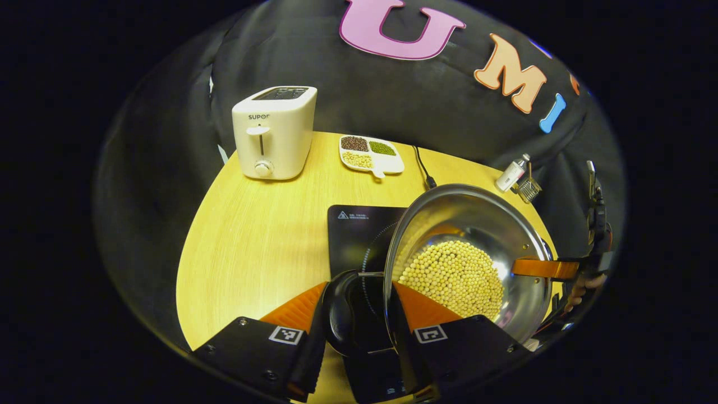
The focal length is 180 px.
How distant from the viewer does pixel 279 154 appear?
254 mm

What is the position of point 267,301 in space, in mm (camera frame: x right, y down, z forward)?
(-113, 134, 168)

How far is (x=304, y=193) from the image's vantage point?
29.6 cm

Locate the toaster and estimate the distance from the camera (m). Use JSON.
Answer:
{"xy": [275, 132], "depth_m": 0.219}

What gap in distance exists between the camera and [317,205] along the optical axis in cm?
28.6

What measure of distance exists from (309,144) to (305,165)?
60 mm

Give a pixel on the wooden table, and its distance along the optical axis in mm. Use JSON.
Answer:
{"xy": [252, 235], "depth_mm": 221}

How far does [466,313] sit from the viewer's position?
0.150 metres

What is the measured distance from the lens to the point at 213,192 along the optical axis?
0.797 ft

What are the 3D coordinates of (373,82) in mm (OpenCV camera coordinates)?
(33, -337, 337)

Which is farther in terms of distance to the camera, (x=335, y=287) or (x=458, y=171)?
(x=458, y=171)

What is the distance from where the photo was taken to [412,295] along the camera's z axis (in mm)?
108

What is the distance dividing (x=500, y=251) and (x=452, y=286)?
11.7 cm

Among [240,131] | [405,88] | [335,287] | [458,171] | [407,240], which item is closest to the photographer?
[335,287]

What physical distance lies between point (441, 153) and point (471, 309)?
535 mm

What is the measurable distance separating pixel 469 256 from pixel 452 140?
0.460 meters

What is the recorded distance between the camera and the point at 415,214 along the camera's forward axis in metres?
0.157

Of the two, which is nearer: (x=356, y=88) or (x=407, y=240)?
(x=407, y=240)

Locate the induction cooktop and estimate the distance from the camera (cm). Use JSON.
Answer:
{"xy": [356, 227], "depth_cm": 21.9}

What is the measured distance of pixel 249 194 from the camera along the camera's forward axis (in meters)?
0.264
